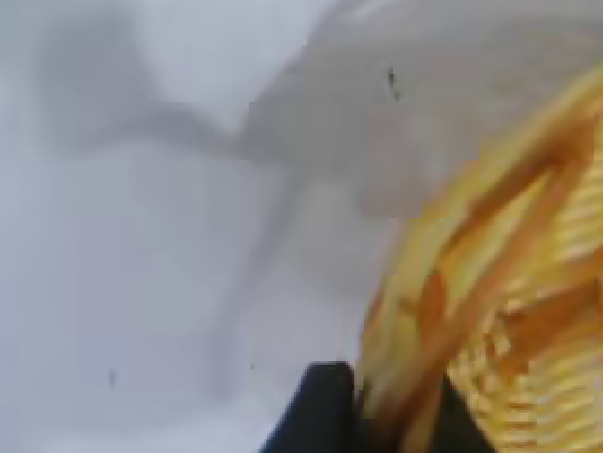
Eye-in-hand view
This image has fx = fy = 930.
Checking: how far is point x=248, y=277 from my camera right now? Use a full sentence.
The scene depth at point x=248, y=277 is 8.0 inches.
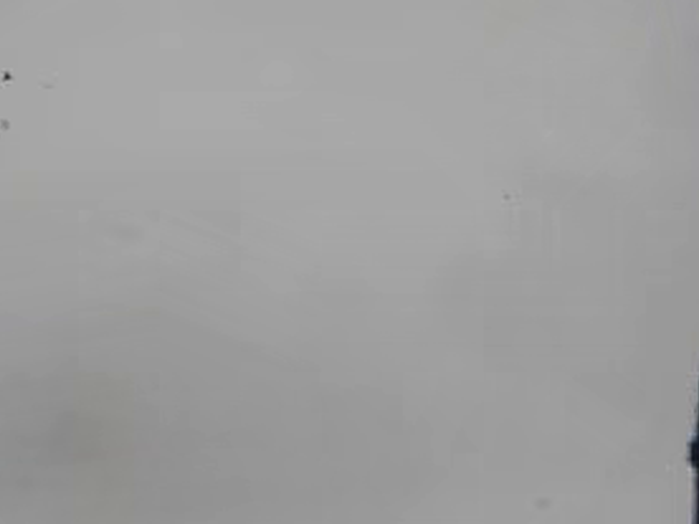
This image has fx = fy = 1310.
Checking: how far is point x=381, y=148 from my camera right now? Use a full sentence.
The scene depth at point x=381, y=148 is 16.1 inches.
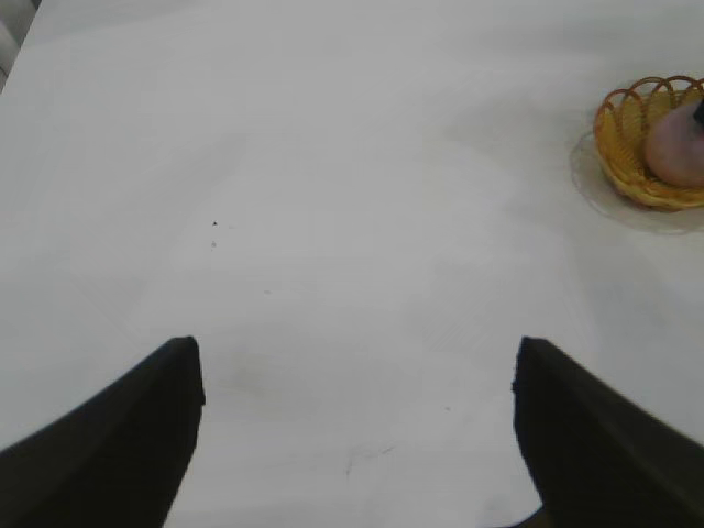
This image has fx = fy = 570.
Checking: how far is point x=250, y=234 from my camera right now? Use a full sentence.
The scene depth at point x=250, y=234 is 16.5 inches.
